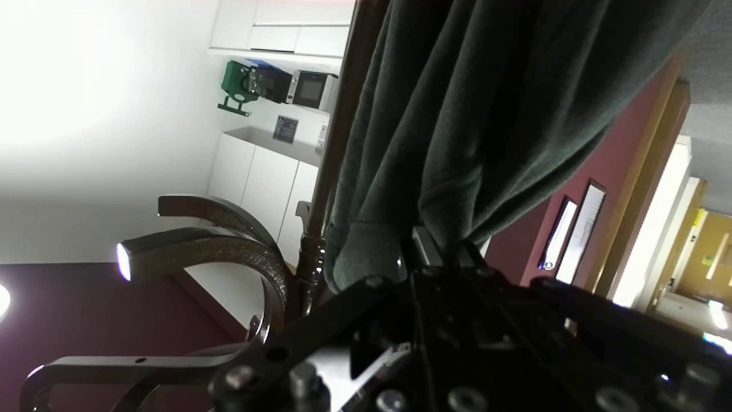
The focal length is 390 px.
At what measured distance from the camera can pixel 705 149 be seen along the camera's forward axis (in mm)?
5140

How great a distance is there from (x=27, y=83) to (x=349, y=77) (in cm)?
329.9

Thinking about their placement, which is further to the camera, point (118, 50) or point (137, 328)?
point (118, 50)

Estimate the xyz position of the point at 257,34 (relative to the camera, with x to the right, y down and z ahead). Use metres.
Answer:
(-0.753, -1.257, 2.878)

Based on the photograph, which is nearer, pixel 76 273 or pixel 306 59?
pixel 306 59

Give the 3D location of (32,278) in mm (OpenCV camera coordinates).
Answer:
(-2282, 511, 2729)

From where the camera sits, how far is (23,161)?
8.941ft

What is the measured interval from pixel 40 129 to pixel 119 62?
71.2 centimetres

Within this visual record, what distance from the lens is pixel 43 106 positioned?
2710 mm

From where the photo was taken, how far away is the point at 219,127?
357.4 centimetres

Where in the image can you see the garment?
[457, 114]

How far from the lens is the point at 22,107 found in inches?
104.01

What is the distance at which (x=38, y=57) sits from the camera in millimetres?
2620

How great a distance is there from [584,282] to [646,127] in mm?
1045

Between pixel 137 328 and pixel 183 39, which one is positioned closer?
pixel 137 328

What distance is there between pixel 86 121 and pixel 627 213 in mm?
4261

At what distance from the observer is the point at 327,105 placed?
8.726ft

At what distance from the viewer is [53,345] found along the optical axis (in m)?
2.143
